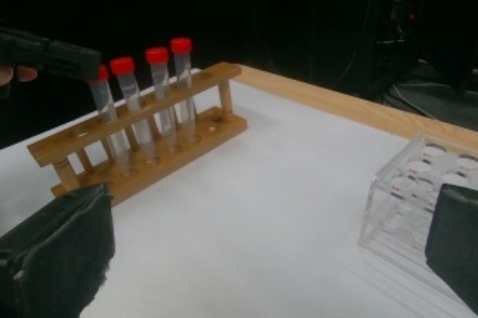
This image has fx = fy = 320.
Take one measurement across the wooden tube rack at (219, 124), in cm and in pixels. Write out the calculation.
Real span ≈ 21.5 cm
Opposite edges: (61, 179), (231, 102)
Span in the image = √((231 − 61)² + (179 − 102)²) = 187 px
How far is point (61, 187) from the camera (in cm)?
35.3
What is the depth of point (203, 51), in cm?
146.9
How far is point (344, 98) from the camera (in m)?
0.513
